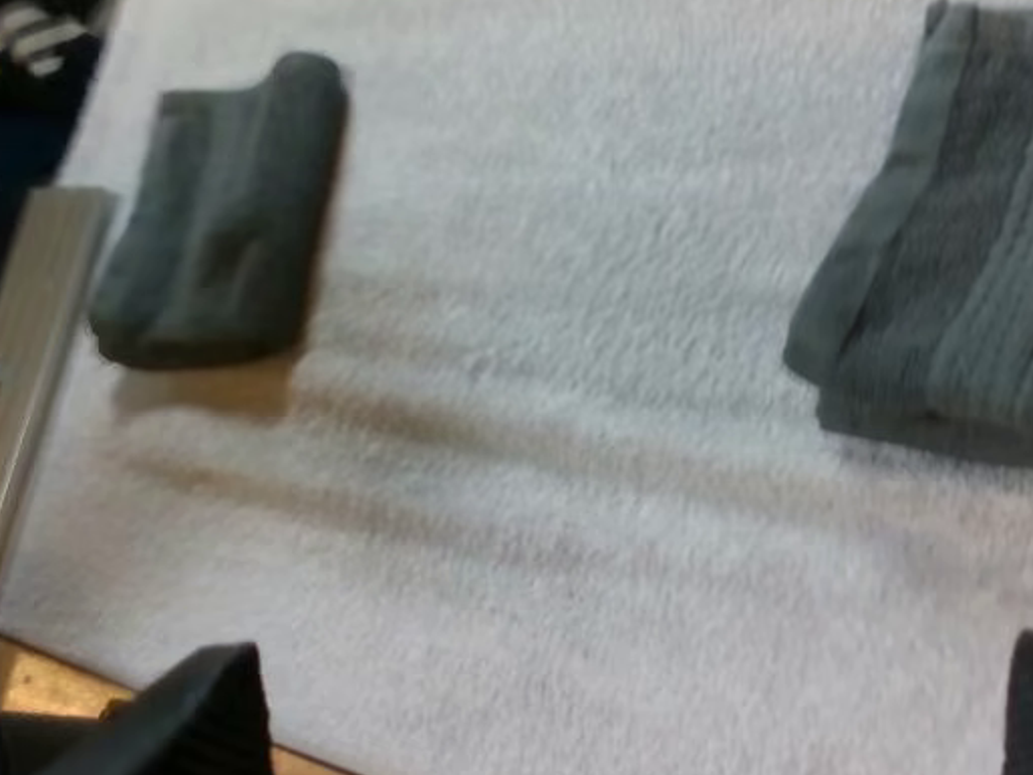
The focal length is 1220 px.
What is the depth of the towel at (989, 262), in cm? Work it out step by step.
Actual size ≈ 14.6 cm
Opposite edges: (989, 11), (989, 459)
Size in pixels = 459 - 11 = 448 px
Distance from the camera = focal length · actual size / size in pixels = 1220 · 14.6 / 448 = 39.8 cm
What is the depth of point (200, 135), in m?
0.678
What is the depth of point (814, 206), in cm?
44.3
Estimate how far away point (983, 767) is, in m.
0.357
